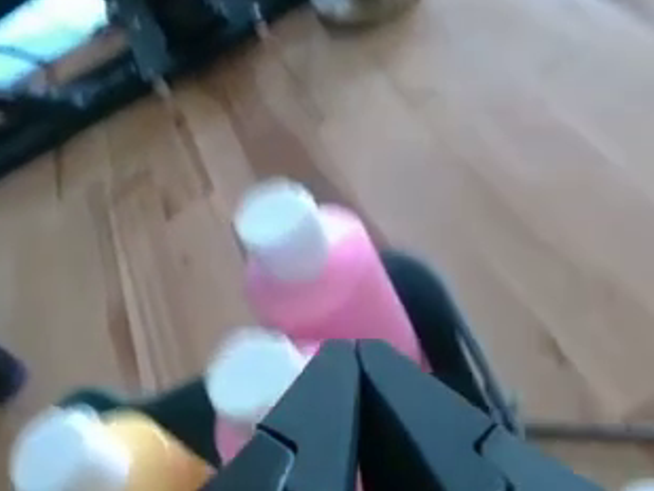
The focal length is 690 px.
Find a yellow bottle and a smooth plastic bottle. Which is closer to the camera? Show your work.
Yellow bottle: at (96, 464), depth: about 20.0 cm
Smooth plastic bottle: at (320, 288), depth: about 23.2 cm
Depths: 20.0 < 23.2
Closer to the camera: yellow bottle
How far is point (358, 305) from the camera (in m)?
0.234
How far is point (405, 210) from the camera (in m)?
0.430
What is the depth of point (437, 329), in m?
0.297
